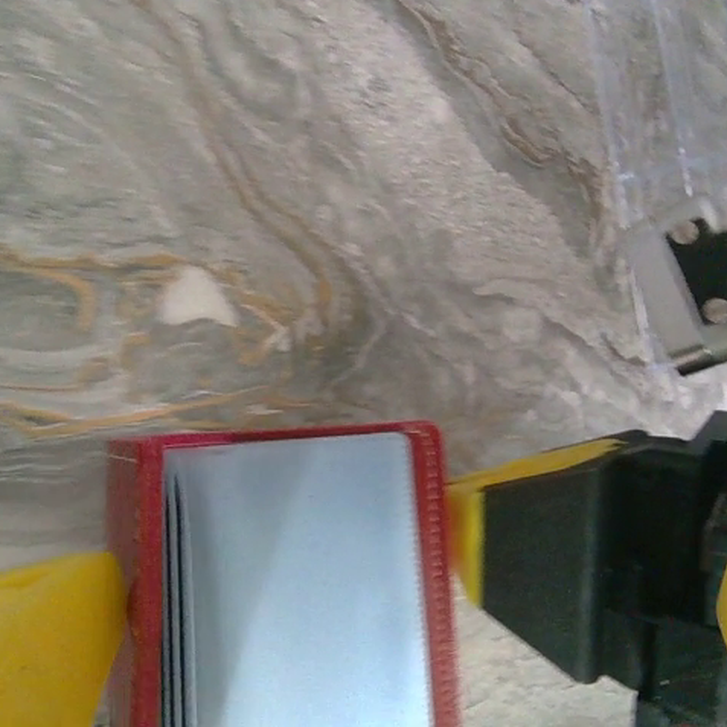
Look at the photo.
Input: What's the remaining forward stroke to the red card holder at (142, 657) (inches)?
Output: Roughly 0.5 in ahead of the tips.
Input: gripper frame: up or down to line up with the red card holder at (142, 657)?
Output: Shift down.
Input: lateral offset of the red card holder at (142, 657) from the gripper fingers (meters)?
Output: Close to 0.055 m left.
